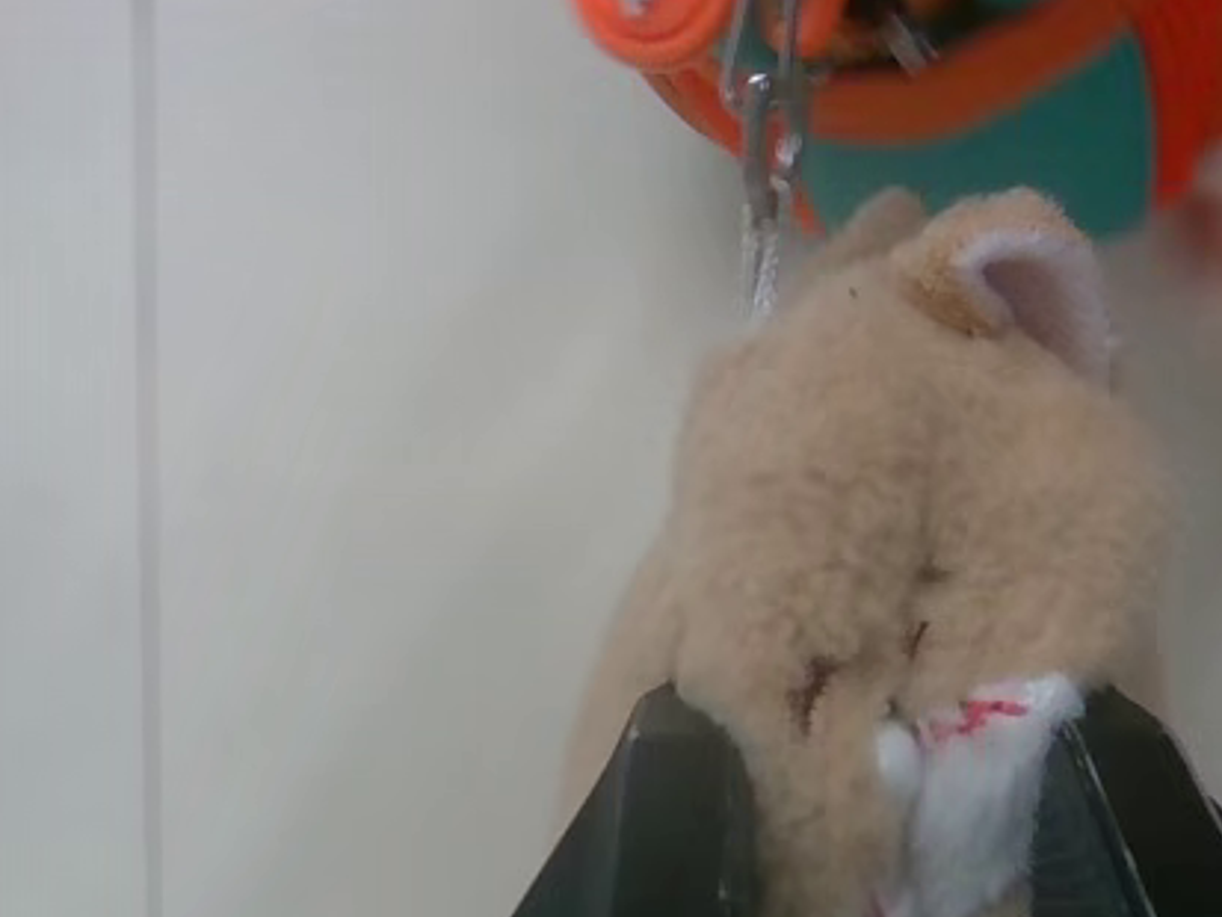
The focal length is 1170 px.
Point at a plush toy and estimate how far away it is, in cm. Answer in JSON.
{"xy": [903, 560], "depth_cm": 8.5}
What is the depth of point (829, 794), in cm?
7.7
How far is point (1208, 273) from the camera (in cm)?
23.5
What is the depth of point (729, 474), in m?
0.088
